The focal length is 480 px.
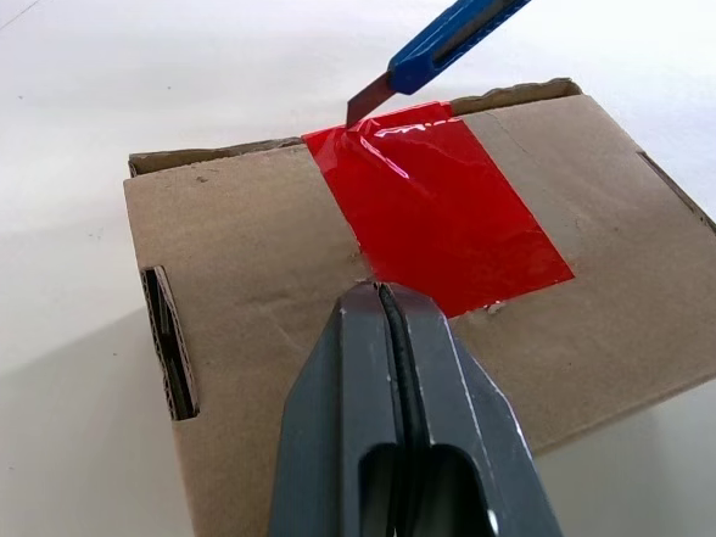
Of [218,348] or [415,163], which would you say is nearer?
[218,348]

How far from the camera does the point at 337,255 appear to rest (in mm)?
115

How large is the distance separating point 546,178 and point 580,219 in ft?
0.053

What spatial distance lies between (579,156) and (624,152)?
0.049 ft

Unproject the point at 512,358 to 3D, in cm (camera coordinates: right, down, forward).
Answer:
(3.3, 1.9, 10.4)

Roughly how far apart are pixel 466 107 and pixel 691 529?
131mm

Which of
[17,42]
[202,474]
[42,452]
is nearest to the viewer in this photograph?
[202,474]

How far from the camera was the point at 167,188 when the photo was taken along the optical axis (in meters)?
0.121

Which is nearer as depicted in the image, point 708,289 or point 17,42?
point 708,289

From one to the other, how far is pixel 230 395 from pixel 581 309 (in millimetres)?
81

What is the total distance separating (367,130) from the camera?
0.139 m

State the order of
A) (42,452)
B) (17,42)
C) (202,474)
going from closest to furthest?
(202,474)
(42,452)
(17,42)

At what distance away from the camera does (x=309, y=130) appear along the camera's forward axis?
0.629 ft

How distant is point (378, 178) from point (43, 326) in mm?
106

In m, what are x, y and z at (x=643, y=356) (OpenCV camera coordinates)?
(0.063, 0.019, 0.107)

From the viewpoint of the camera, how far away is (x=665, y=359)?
0.106m

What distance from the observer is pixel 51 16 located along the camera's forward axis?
0.721 feet

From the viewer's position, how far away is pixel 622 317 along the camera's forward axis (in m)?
0.112

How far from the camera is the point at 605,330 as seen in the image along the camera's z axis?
0.360 ft

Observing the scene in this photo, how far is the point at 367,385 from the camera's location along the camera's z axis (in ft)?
0.211

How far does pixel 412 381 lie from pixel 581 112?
0.421 ft

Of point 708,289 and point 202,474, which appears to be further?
point 708,289

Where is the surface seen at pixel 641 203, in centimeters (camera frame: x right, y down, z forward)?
(8.0, -1.8, 13.6)
